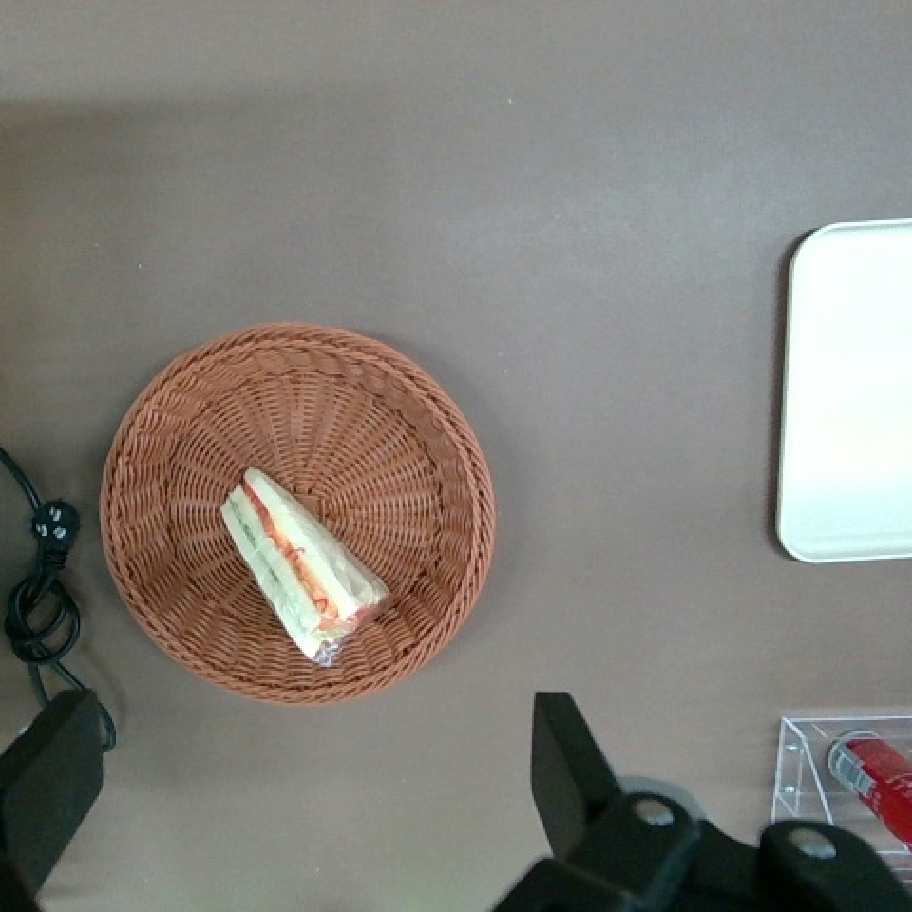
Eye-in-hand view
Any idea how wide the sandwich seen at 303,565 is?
Approximately 0.061 m.
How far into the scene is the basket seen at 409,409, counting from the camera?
Roughly 0.550 m.
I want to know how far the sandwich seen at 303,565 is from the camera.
Looks like 0.506 m.
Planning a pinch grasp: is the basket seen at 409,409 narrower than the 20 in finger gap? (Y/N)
Y
